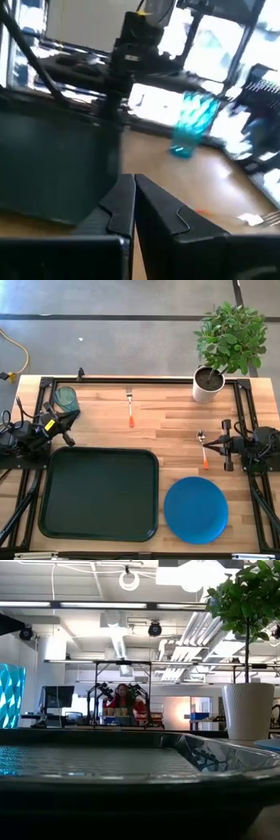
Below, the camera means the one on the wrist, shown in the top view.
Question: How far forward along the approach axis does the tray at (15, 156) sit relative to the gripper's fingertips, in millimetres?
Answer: 321 millimetres

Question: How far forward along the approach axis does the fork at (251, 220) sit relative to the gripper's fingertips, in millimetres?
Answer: 283 millimetres

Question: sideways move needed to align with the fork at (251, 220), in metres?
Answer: right: 0.24 metres

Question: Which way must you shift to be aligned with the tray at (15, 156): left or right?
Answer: left

